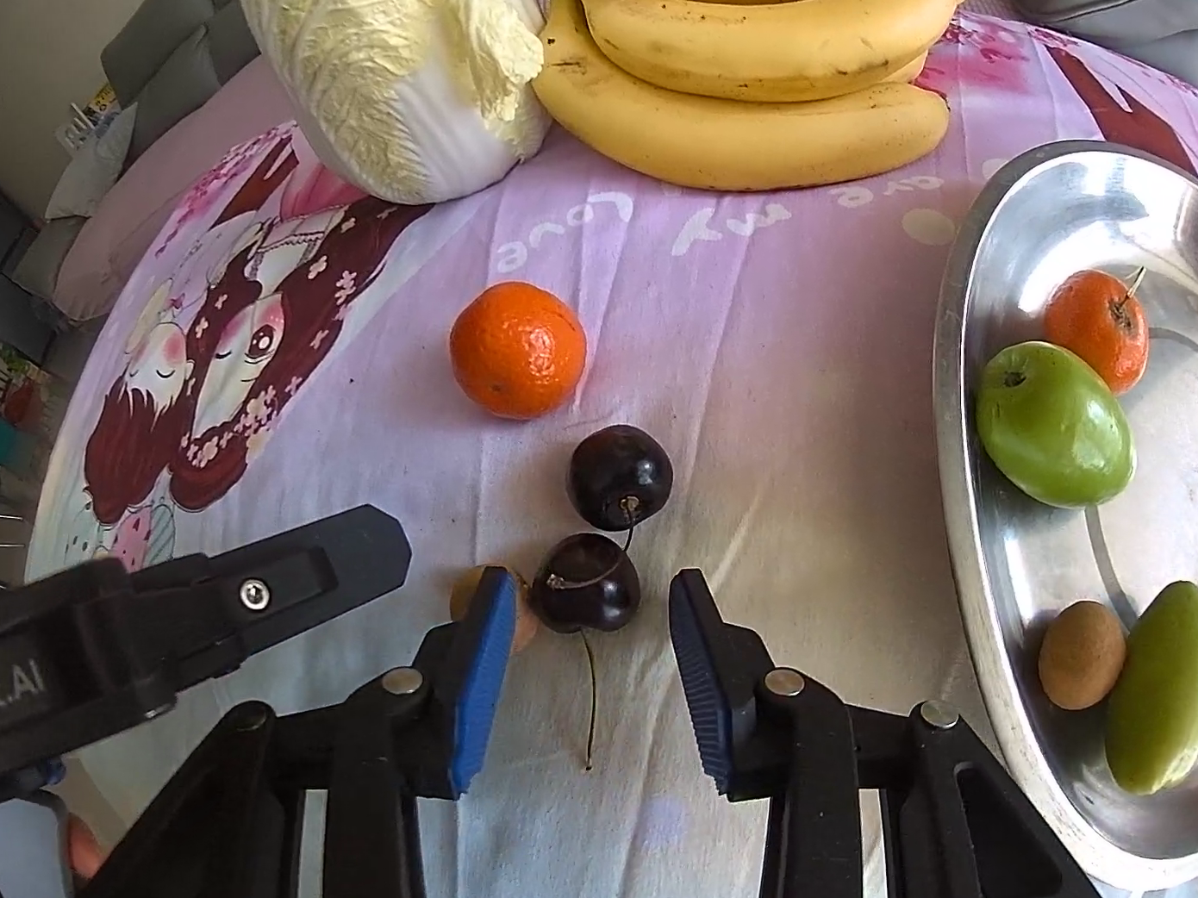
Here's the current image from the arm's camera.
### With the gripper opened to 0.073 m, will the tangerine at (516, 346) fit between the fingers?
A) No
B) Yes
B)

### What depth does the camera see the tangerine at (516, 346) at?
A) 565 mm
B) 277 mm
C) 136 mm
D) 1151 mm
C)

